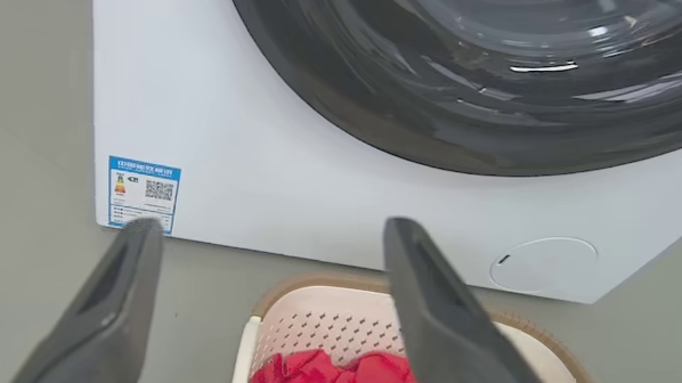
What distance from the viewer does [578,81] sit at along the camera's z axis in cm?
45.5

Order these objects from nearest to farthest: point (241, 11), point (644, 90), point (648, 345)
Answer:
point (241, 11) → point (644, 90) → point (648, 345)

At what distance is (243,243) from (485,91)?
30.1cm

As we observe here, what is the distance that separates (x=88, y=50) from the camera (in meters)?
0.752

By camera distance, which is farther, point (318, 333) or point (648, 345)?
point (648, 345)

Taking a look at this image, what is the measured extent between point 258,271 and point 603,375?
1.336 ft

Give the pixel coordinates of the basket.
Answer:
[329,317]

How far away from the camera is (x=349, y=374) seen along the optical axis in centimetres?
50.1

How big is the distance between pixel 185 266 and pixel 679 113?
46.9 centimetres

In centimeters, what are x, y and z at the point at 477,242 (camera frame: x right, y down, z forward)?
(14.1, 5.3, 61.4)

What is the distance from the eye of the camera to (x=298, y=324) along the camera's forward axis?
1.673 ft

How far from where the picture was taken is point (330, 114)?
44.4cm

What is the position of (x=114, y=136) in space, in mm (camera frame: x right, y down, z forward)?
(-204, -49, 482)

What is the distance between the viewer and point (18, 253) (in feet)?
1.770

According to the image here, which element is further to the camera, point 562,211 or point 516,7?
point 562,211

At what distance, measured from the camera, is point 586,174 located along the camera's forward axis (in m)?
0.535

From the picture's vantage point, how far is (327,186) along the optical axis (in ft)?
1.764

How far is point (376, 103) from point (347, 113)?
0.025 meters
